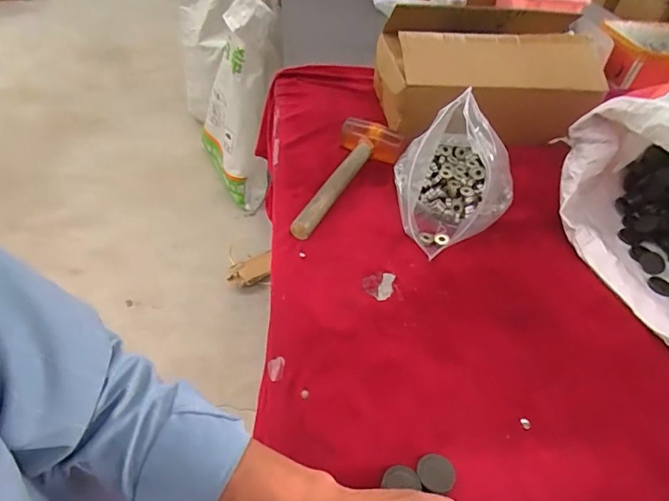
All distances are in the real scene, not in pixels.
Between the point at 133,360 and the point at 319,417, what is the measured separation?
18.3 centimetres

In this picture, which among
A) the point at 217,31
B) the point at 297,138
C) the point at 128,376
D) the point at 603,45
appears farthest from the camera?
the point at 217,31

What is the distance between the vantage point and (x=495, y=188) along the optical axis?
63.4 cm

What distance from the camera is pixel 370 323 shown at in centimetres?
53.1

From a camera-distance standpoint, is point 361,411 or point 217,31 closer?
point 361,411

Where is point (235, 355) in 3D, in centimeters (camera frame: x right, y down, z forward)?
(-31.2, 33.2, 141.7)

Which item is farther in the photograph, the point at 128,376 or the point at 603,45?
the point at 603,45

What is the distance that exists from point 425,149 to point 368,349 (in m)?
0.315

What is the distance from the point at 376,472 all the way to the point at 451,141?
1.683 ft

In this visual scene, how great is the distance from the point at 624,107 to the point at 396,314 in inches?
15.73

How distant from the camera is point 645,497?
42.0 centimetres

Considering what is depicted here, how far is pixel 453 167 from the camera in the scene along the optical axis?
70.8cm

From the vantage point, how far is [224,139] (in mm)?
1670

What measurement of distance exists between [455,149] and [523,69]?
24.7cm

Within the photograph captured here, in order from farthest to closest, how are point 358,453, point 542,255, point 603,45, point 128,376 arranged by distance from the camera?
1. point 603,45
2. point 542,255
3. point 358,453
4. point 128,376

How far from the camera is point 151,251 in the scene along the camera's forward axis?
1438mm

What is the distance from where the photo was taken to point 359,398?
0.463m

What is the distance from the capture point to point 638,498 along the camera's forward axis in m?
0.419

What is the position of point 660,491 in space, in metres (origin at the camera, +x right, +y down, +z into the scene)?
(0.310, 0.229, 0.425)

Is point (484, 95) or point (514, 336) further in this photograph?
point (484, 95)

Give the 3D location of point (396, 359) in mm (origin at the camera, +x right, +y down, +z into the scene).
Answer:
(69, 122, 499)

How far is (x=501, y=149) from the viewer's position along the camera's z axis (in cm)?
66.4

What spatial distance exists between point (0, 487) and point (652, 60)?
1.342 m
